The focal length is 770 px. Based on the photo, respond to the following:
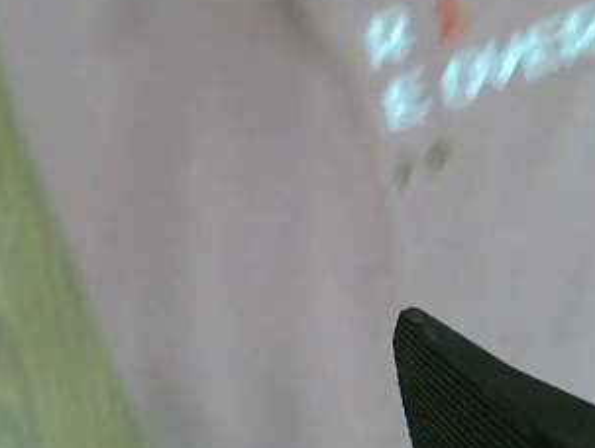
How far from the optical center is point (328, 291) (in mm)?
257

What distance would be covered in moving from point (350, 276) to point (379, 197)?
0.03 metres

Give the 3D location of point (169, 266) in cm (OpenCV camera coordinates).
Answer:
(-4.1, 1.4, 24.6)

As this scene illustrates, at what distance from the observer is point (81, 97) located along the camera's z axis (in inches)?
9.08

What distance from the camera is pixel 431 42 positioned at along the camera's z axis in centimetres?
24.7

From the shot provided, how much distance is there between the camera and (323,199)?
0.25 metres

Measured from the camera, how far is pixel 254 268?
0.823 ft

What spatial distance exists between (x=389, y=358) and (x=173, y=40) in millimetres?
127

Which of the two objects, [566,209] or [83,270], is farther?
[566,209]

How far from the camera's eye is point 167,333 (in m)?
0.25

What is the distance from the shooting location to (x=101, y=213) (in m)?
0.24

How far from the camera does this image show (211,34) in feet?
0.77

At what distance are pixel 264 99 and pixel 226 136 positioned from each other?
1.6 cm

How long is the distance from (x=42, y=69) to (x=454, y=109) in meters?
0.13

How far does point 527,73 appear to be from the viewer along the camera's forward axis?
0.26 metres

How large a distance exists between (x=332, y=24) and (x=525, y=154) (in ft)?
0.25

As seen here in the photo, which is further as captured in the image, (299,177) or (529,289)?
(529,289)

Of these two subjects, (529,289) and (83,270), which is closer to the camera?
(83,270)

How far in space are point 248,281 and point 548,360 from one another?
109 mm

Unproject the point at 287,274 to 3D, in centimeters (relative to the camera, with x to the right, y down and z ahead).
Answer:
(-0.4, 1.6, 25.3)

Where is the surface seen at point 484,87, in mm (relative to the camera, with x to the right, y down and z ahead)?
(59, -43, 253)
